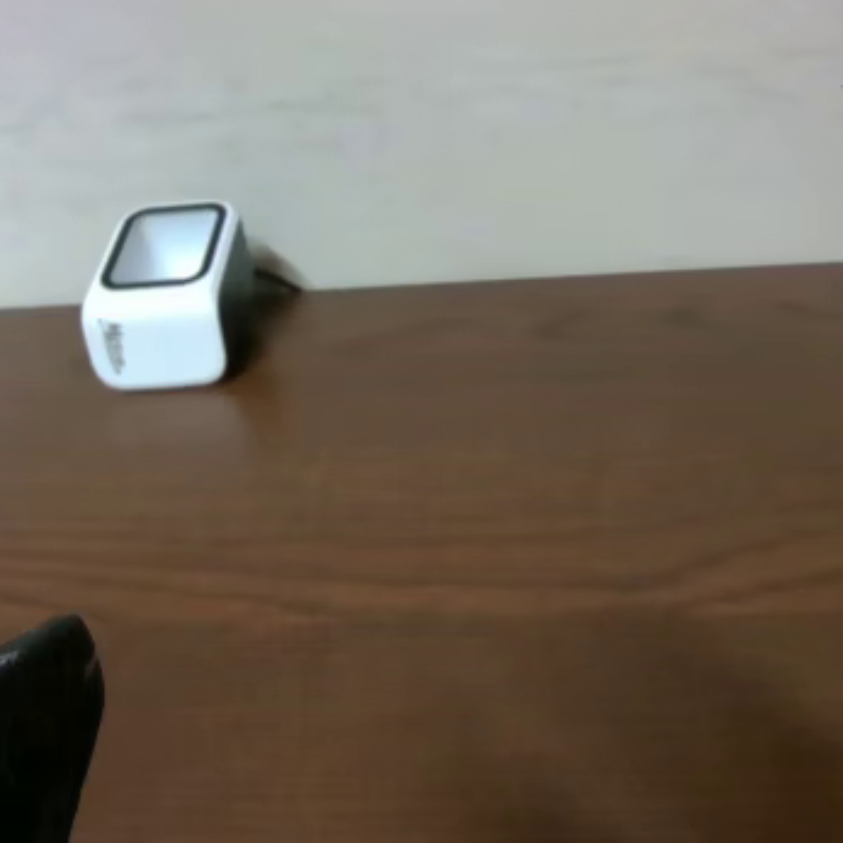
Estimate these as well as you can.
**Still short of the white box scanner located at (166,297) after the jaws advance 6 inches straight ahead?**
yes

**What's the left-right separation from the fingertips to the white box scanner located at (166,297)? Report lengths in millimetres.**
192 millimetres left

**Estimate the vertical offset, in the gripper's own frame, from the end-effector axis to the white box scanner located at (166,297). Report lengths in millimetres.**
65 millimetres down

